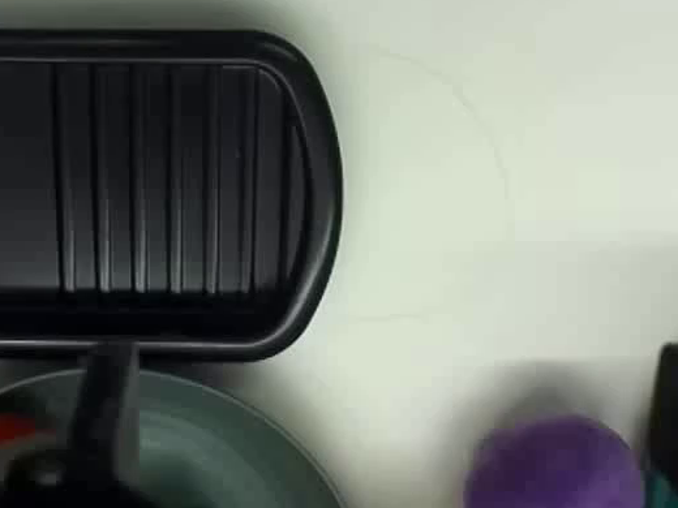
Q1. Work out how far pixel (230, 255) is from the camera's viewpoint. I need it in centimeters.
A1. Close to 45.8 cm.

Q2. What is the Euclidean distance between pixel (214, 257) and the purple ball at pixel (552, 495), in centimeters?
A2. I'd say 18.8 cm.

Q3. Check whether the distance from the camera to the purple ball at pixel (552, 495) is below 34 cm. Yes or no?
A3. no

